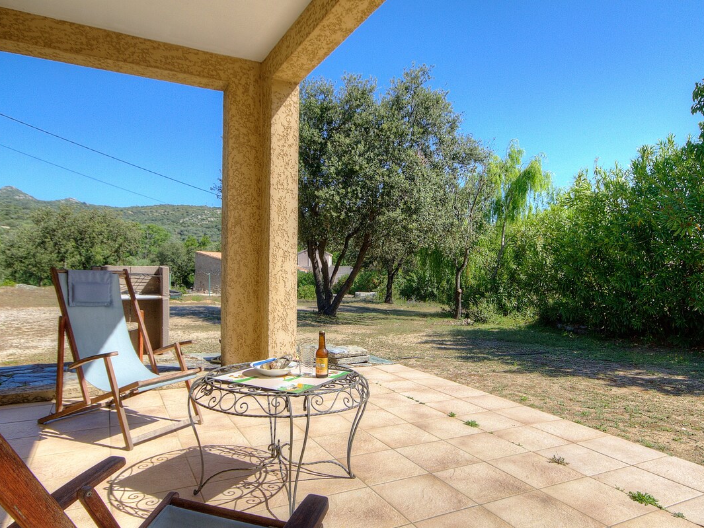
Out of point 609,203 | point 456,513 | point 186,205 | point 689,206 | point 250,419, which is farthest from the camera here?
point 186,205

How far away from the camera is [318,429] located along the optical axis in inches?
116

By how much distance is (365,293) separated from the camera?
21.9 m

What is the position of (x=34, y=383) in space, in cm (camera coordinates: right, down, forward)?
(-241, 91, 361)

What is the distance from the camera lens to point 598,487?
2200mm

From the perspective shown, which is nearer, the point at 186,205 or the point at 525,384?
the point at 525,384

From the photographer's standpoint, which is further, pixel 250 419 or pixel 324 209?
pixel 324 209

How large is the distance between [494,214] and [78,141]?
475 inches

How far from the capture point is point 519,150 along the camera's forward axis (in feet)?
43.3

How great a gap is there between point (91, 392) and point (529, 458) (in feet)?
10.5

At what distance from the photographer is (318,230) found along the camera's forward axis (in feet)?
34.9

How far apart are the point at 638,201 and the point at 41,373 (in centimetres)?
919

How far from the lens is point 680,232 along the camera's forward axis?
7591mm

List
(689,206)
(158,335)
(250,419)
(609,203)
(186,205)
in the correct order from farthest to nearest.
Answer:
(186,205)
(609,203)
(689,206)
(158,335)
(250,419)

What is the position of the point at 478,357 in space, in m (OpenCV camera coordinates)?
(1.89, 1.39, 7.05)

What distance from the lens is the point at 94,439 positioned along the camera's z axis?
108 inches

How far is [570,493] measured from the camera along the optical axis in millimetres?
2118

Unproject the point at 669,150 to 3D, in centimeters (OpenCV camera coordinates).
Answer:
(584, -209, 864)

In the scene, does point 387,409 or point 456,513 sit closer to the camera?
point 456,513

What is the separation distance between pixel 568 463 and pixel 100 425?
2787 millimetres

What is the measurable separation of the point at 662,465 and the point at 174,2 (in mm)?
4028

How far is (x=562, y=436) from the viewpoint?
2.95 m

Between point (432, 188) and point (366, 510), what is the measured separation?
364 inches
